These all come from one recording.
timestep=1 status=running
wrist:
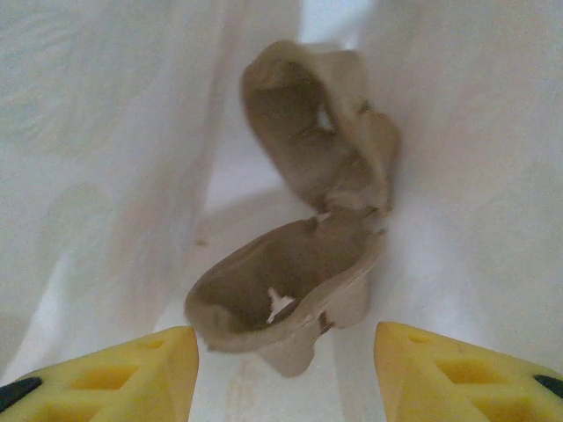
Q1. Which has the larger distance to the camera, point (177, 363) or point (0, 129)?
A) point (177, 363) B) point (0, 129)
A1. B

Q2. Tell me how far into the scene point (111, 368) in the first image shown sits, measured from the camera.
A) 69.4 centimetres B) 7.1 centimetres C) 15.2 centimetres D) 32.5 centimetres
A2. B

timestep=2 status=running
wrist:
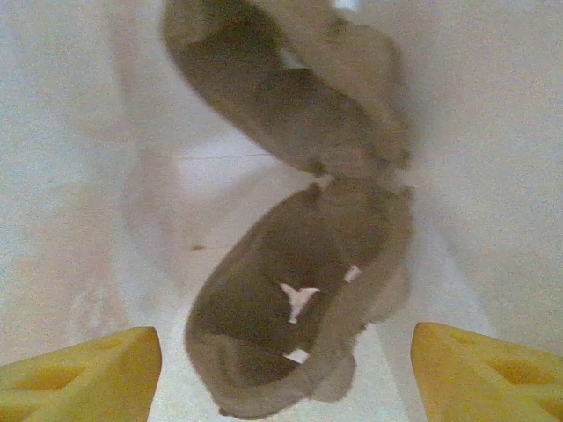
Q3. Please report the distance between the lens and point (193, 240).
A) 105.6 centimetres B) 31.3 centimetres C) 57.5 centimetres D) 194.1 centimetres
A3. B

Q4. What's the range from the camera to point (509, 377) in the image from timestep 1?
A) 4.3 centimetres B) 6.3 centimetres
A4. B

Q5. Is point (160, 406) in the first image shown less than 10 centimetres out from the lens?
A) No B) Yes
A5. B

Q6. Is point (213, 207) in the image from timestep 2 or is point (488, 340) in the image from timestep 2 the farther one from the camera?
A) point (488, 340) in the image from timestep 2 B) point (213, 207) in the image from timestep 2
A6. B

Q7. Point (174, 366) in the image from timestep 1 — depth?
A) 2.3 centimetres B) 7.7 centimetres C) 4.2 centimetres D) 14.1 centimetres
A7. B

